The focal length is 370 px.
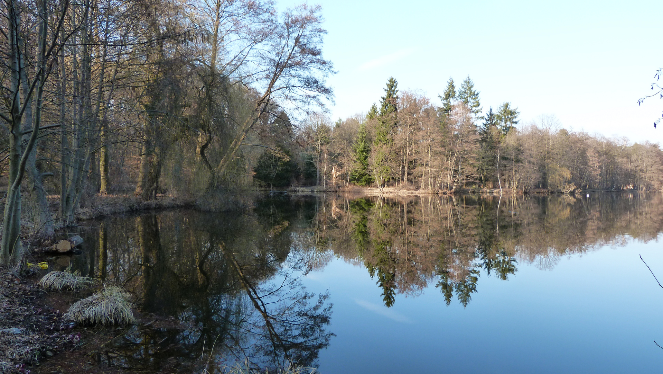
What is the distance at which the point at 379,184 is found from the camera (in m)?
37.5

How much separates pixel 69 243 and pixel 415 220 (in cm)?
1202

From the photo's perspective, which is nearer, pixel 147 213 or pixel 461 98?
pixel 147 213

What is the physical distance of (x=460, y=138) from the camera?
34.3 meters

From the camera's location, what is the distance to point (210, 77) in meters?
14.1

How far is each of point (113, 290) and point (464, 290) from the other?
5408 mm

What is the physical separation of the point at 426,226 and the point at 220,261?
26.7ft

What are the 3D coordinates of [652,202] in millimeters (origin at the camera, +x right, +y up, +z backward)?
(24638, -1153, -28250)

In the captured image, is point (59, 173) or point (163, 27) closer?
point (59, 173)

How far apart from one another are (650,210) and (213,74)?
79.4 feet

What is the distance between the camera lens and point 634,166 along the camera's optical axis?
4819cm

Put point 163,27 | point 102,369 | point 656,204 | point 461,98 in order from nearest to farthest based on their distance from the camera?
point 102,369, point 163,27, point 656,204, point 461,98

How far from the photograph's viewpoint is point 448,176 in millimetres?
35188

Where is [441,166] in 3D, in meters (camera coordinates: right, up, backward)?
(10.38, 1.97, -34.75)

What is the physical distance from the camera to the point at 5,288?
4871mm

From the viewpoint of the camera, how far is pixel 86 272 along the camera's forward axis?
6887 mm

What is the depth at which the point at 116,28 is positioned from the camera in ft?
17.2

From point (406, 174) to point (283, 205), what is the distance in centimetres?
1584

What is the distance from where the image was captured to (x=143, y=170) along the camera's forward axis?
1814cm

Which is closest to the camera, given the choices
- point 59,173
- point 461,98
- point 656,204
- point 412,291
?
point 412,291

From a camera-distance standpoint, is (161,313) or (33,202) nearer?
(161,313)

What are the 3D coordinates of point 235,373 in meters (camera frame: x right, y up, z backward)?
(-0.85, -1.66, -3.28)

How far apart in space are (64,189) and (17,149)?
5963 millimetres
